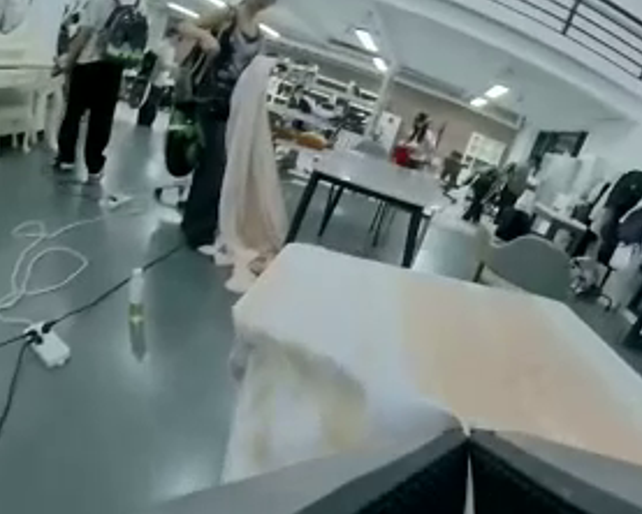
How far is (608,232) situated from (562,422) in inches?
142.16

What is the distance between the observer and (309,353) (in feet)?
1.449

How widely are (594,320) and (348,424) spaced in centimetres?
334.6

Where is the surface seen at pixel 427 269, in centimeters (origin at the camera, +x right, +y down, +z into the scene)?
(87.3, 10.7, 283.2)

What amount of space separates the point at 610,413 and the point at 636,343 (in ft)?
9.265

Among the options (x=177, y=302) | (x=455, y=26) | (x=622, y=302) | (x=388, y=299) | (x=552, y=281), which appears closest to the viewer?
(x=388, y=299)

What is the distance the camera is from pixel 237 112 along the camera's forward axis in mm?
1891

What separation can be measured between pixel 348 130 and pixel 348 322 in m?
4.223

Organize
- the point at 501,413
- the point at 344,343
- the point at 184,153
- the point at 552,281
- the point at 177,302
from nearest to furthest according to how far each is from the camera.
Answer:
the point at 501,413, the point at 344,343, the point at 552,281, the point at 177,302, the point at 184,153

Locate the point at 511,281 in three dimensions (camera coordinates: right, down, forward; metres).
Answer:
(0.885, 0.119, 1.479)

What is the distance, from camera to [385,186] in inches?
66.49

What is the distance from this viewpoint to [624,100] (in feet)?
9.803

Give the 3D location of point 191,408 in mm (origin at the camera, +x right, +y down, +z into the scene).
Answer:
(-458, 496, 1186)

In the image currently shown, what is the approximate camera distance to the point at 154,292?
172.0 cm

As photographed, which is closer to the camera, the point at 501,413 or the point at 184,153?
the point at 501,413

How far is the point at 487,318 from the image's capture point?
610 millimetres

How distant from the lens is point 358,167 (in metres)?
2.004

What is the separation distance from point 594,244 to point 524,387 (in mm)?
3895

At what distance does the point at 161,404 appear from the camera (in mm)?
1175

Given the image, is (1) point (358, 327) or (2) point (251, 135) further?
(2) point (251, 135)

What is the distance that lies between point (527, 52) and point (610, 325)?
3.295 metres

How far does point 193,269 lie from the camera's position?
199.4cm
